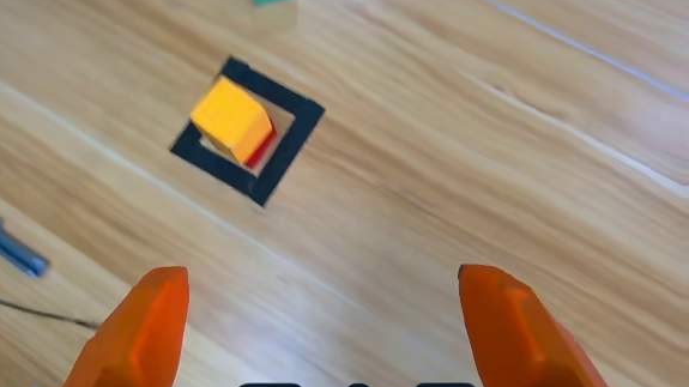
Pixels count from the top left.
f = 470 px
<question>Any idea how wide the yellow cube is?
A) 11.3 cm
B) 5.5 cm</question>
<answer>B</answer>
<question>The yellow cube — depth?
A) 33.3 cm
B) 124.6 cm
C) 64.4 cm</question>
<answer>A</answer>
